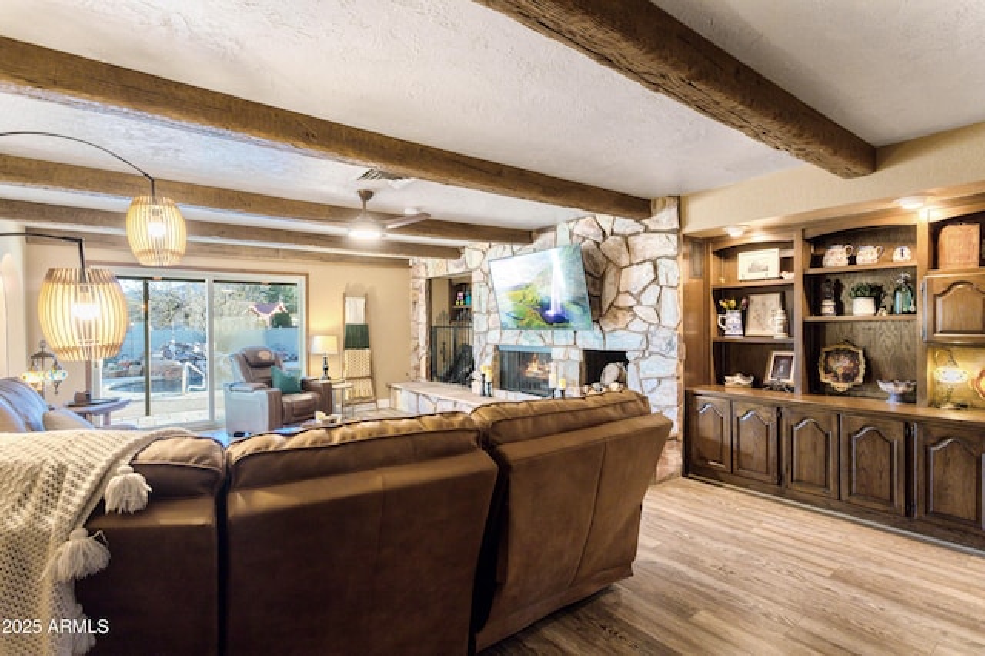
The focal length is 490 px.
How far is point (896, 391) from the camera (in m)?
3.410
